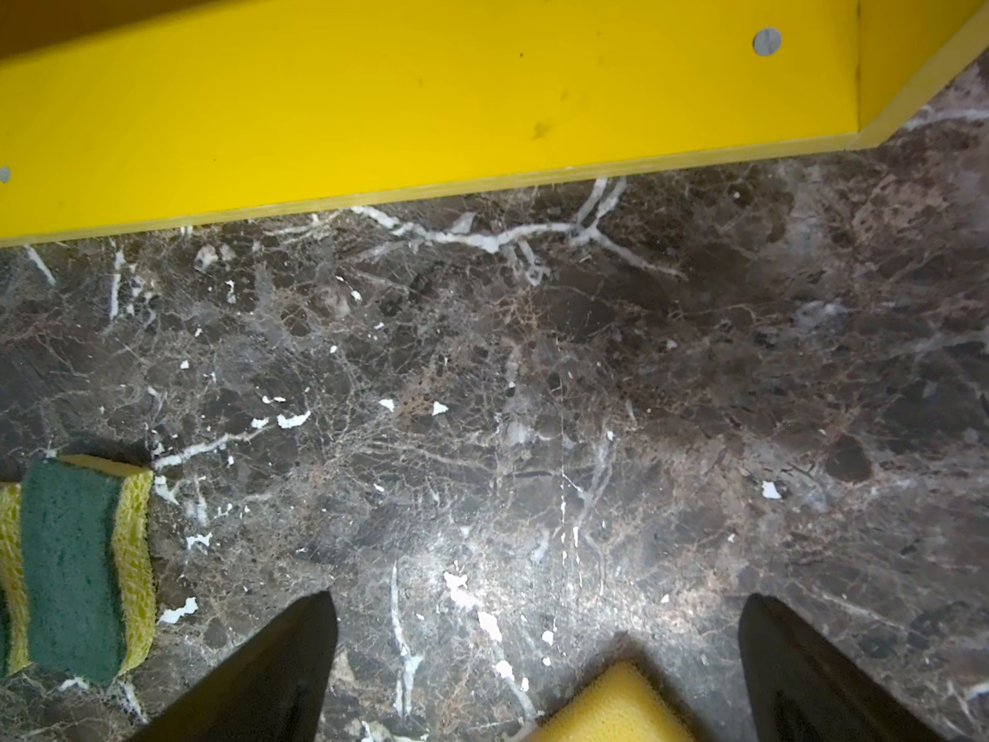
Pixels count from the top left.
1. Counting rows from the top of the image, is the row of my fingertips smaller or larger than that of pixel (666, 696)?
smaller
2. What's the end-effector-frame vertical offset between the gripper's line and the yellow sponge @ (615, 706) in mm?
down: 94
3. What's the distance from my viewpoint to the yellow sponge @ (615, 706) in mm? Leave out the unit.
165
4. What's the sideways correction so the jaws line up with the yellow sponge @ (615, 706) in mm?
right: 33
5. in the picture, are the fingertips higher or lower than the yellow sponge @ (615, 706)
higher
